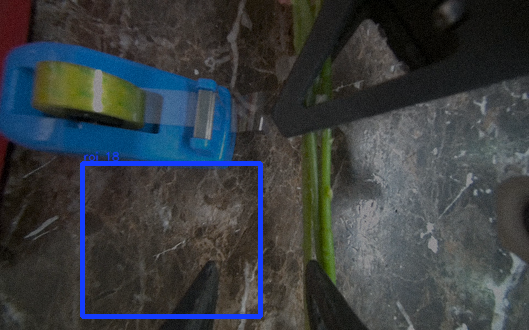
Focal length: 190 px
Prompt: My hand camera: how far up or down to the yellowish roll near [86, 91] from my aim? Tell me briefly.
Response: Roughly 3.1 inches up.

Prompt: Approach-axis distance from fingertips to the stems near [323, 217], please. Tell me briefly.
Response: Approx. 0.3 inches.

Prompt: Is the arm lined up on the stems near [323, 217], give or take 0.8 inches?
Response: No

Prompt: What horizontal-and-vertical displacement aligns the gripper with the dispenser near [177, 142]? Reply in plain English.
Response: 2.0 inches to the left and 1.9 inches up, then it's aligned.

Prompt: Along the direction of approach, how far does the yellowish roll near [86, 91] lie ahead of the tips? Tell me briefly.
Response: 1.1 inches more.

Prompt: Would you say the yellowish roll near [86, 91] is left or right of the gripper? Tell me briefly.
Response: Hmm, left.

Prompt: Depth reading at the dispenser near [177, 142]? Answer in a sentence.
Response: That's 4.4 inches.

